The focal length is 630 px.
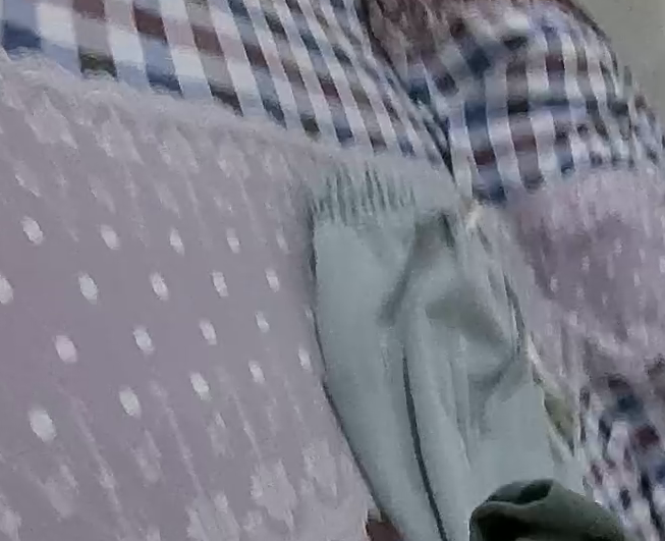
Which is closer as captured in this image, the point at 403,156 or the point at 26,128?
the point at 26,128

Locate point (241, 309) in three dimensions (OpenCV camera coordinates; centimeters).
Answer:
(-4.3, 1.7, 29.2)

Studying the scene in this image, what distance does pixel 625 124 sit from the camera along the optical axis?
76.0 cm

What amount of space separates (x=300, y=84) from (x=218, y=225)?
19.6 centimetres

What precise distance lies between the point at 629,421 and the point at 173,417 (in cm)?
58.6

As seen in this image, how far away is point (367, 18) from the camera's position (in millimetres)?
661

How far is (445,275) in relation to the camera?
36.0cm

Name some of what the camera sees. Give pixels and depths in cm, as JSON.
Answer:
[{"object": "bed", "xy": [128, 342], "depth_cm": 22.1}, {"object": "pale grey-blue garment", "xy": [424, 363], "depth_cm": 33.8}]

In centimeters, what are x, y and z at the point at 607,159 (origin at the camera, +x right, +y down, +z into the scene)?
(31.7, -14.4, 69.4)

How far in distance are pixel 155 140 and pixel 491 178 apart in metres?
0.461

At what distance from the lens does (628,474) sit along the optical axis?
0.630 meters

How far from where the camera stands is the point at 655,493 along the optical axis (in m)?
0.632

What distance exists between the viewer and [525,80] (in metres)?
0.665

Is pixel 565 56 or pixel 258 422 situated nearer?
pixel 258 422

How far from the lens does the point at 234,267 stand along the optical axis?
30.4cm

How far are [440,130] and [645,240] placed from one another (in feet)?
0.844

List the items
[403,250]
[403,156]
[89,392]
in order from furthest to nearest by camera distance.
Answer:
[403,156]
[403,250]
[89,392]

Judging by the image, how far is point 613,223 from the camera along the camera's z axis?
2.105 ft
